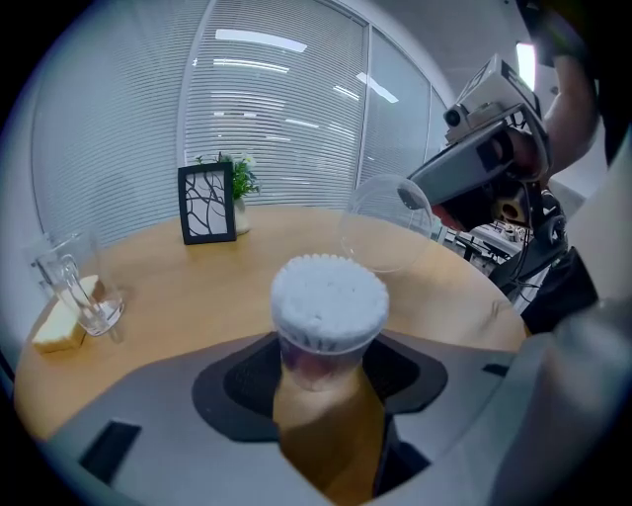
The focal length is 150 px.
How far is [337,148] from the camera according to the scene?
2.776 ft

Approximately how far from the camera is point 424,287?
0.18m

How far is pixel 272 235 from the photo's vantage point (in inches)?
12.90

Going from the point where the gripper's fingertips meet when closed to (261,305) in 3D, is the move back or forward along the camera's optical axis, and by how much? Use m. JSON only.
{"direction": "forward", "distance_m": 0.036}

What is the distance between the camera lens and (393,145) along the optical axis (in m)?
1.04

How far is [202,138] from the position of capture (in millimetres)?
488

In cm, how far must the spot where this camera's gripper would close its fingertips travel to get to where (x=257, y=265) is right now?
14.8

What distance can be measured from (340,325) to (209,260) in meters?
0.25

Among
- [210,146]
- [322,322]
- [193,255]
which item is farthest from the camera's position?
[210,146]

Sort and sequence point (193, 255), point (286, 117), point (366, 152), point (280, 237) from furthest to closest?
point (366, 152) → point (286, 117) → point (280, 237) → point (193, 255)

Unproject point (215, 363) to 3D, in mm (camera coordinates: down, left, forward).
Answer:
(44, 41, 44)

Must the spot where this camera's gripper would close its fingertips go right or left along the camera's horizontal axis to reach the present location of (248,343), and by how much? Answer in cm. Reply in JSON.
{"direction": "left", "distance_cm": 4.3}

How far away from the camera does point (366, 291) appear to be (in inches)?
2.54

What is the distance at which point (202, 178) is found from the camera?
8.98 inches

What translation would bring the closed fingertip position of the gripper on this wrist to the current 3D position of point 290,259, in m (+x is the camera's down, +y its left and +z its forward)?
(-0.044, 0.051, 0.125)

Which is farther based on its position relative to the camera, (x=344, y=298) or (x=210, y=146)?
(x=210, y=146)

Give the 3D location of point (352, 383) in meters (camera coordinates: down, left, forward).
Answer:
(0.091, -0.024, 0.083)

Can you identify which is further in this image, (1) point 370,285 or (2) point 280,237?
(2) point 280,237

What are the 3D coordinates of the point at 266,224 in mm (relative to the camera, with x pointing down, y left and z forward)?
(-81, 145, 400)

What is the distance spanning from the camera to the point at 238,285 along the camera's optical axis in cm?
17.0

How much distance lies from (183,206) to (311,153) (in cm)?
78.5

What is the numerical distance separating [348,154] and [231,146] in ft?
2.39

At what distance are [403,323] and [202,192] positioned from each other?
0.38 metres

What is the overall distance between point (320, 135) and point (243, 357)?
3.390 feet

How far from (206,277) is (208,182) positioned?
0.19 meters

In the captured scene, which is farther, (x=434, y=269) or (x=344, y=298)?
(x=434, y=269)

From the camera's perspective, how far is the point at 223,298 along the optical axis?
14.7cm
